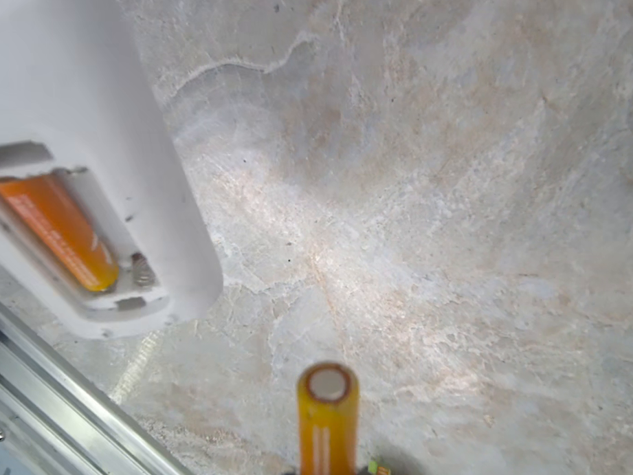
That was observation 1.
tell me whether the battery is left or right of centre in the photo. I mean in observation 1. Left
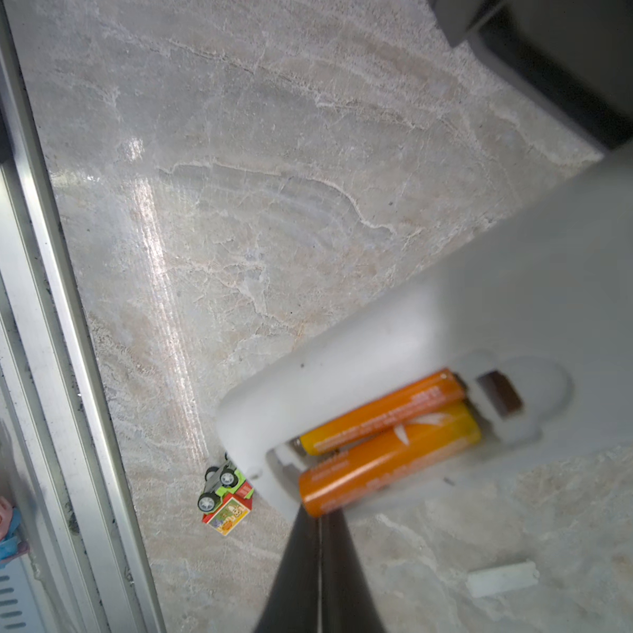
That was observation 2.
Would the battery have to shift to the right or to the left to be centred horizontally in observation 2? Left
